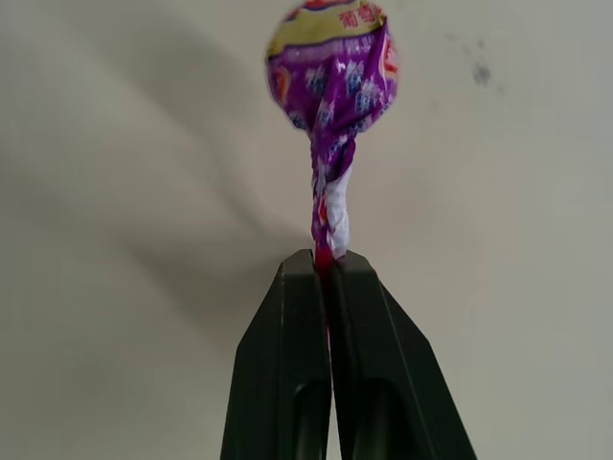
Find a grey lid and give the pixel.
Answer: No grey lid visible
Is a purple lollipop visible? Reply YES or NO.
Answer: YES
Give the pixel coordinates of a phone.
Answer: Phone not found
